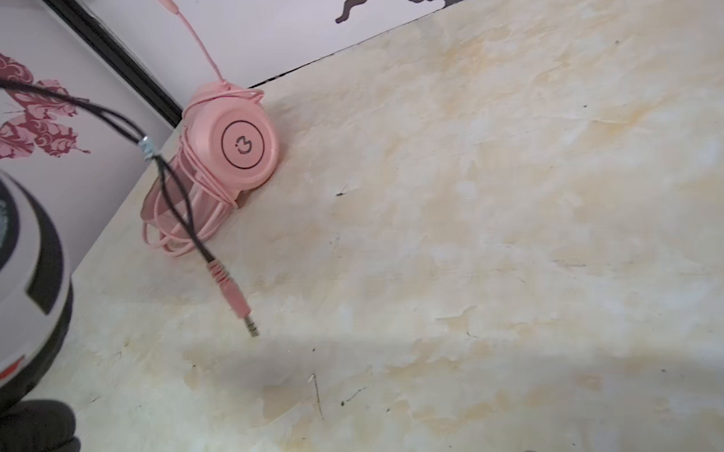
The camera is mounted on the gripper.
Q: Distance of the point at (x=31, y=412) from the lens (cm)?
A: 13.2 centimetres
Q: What depth does the camera see the point at (x=29, y=406) at (cm)?
A: 13.5 centimetres
Q: distance from camera to the point at (x=352, y=315) (cm)?
A: 29.9 centimetres
Q: In this picture, how far from the camera is the point at (x=217, y=18) (cm)?
A: 70.4 centimetres
Q: How far is the point at (x=155, y=78) from me, looking through this camera (cm)?
A: 85.8 centimetres
